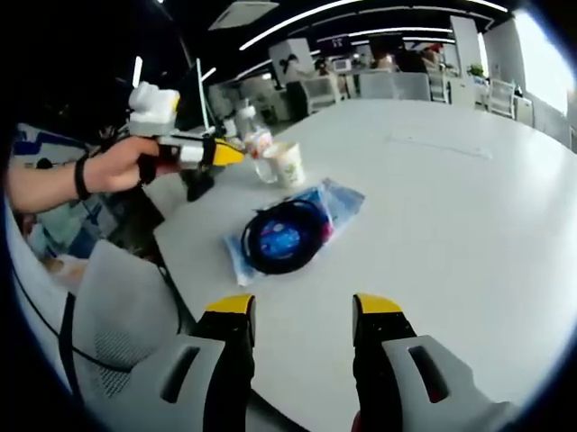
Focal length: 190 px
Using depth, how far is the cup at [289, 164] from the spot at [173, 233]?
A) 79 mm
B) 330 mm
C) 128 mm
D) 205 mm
B
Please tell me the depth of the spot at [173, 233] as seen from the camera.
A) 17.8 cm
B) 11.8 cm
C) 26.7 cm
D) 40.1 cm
D
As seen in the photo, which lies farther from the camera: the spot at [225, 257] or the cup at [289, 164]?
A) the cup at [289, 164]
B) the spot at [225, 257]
A
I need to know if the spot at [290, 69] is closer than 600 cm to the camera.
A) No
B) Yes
B
